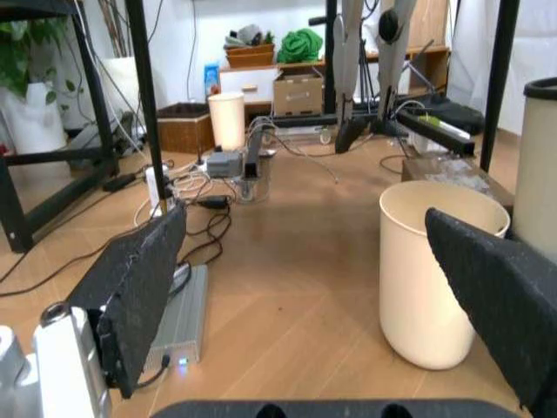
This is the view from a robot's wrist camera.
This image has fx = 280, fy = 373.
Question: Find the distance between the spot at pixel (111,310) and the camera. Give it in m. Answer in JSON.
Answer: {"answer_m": 0.069}

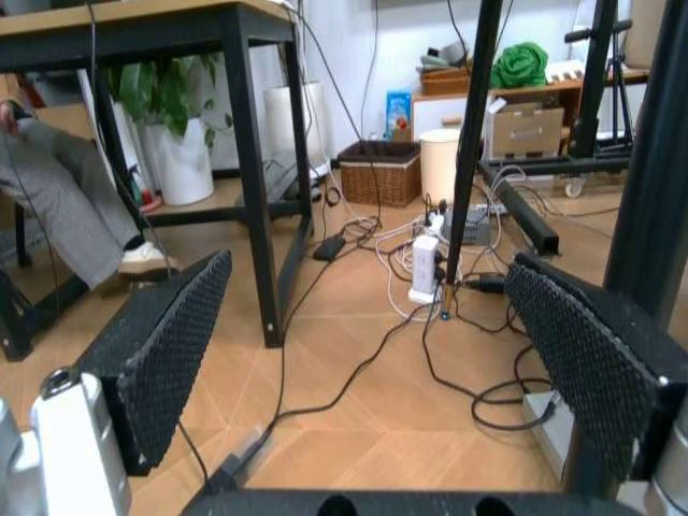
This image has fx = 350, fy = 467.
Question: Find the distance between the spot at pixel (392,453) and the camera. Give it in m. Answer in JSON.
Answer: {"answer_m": 0.759}

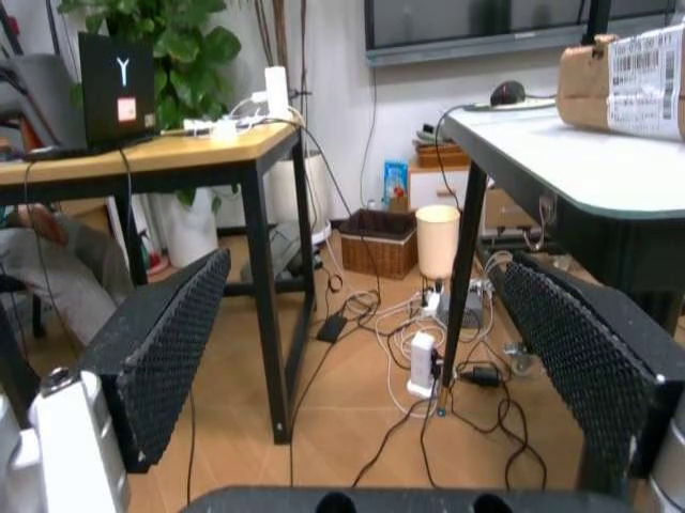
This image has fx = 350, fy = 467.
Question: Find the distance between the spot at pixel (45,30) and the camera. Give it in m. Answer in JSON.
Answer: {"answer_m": 2.388}

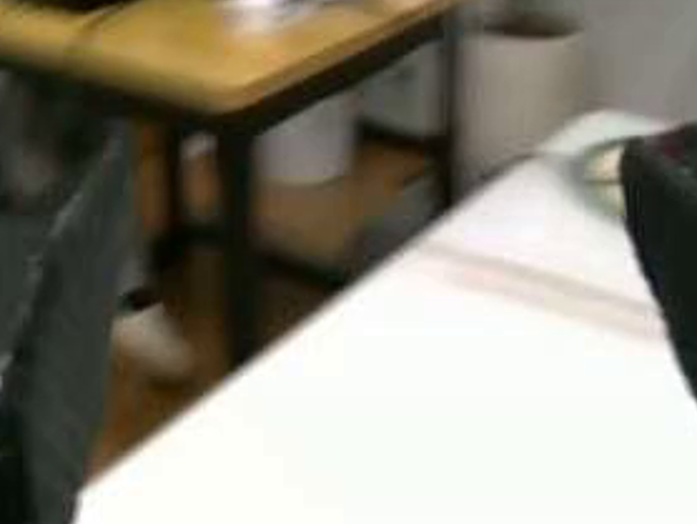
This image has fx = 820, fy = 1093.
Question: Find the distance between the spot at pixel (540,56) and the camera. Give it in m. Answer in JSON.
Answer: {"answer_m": 2.328}

